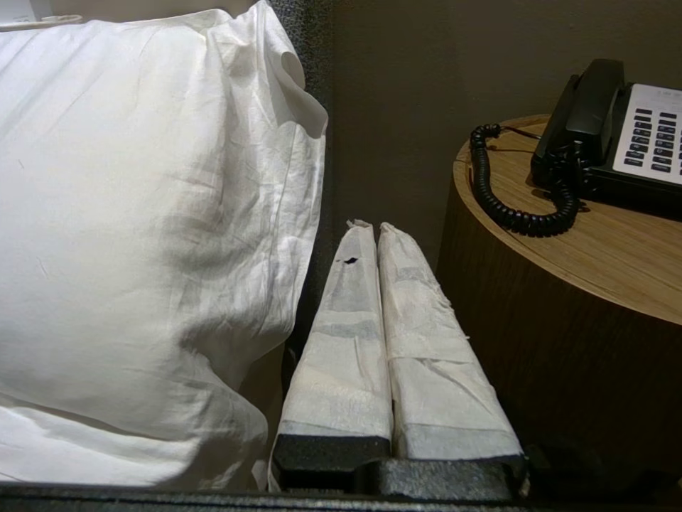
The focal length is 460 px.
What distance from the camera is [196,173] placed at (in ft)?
1.10

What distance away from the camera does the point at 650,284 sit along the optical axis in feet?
1.15

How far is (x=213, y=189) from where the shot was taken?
34.1cm

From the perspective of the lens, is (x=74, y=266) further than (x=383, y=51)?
No

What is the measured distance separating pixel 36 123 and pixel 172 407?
0.760 ft

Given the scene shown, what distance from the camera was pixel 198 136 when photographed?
0.35 m

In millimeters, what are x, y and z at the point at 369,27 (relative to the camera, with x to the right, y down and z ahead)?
(40, -322, 650)

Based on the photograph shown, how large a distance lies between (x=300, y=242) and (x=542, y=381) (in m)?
0.25

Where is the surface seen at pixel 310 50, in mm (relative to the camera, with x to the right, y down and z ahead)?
(-30, -204, 457)

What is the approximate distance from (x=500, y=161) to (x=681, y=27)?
0.38 metres

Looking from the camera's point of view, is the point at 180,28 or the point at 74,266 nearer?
the point at 74,266

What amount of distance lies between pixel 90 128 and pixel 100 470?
0.23 m

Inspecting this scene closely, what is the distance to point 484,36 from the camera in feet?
2.13

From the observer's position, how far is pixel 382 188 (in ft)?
2.66

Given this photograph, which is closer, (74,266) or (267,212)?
(74,266)

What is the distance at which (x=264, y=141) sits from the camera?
42.7 cm

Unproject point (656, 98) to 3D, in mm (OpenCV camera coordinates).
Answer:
(352, -176, 518)

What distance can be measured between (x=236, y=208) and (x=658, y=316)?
0.32 meters

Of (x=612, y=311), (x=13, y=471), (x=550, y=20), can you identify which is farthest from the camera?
(x=550, y=20)

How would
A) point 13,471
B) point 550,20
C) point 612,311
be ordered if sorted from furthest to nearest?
point 550,20, point 612,311, point 13,471

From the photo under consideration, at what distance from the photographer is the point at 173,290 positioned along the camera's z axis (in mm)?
285

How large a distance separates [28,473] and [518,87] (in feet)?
2.38

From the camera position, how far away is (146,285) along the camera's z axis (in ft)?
0.91
